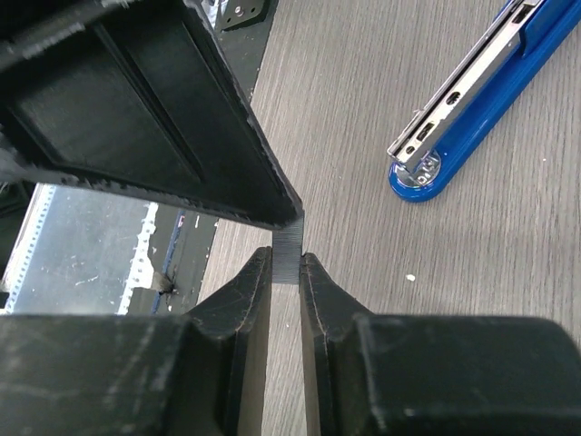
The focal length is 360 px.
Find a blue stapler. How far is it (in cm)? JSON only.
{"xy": [445, 132], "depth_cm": 20.5}
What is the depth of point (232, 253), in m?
0.313
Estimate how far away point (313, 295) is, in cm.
9.5
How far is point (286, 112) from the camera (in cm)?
32.3
